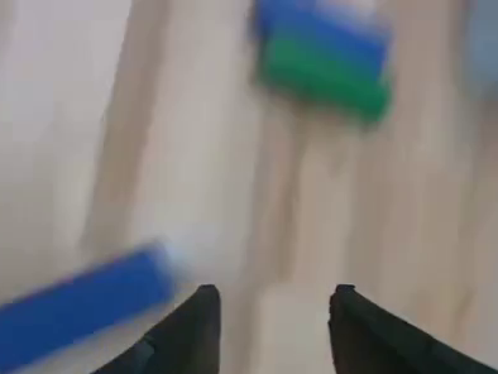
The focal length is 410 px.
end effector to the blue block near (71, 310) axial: 4.9 centimetres
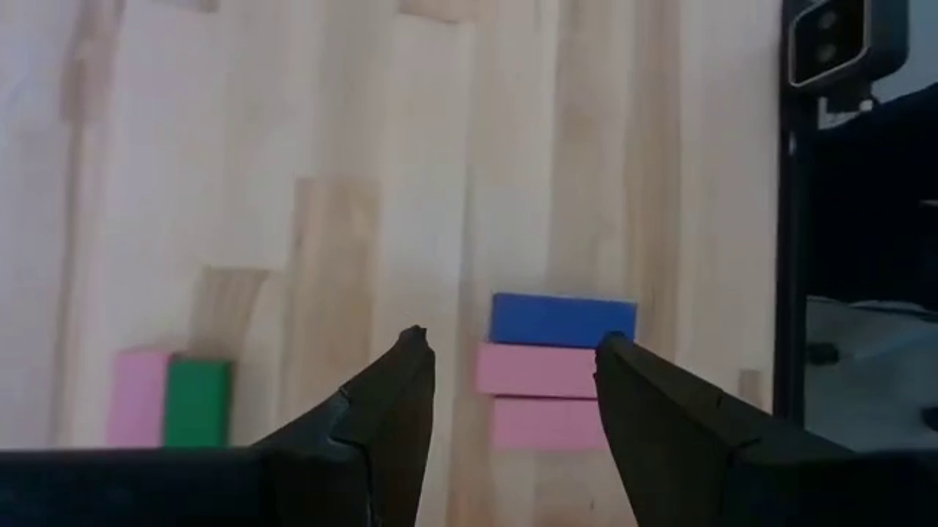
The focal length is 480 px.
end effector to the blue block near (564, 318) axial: 12.4 centimetres
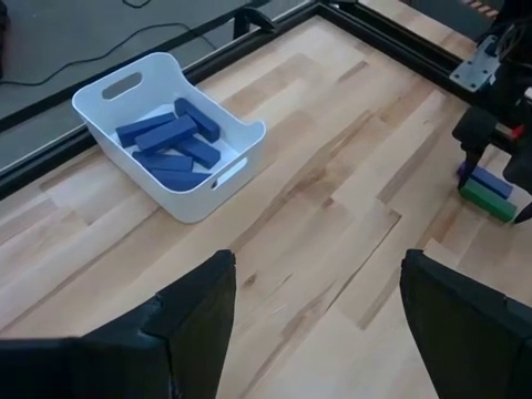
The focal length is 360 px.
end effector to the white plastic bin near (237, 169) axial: 30.6 centimetres
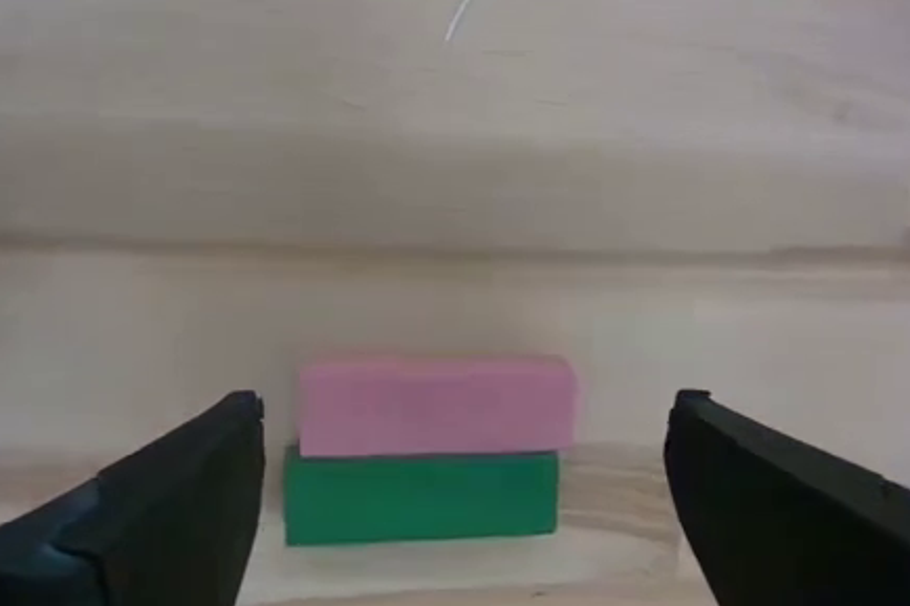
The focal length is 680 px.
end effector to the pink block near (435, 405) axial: 7.1 centimetres
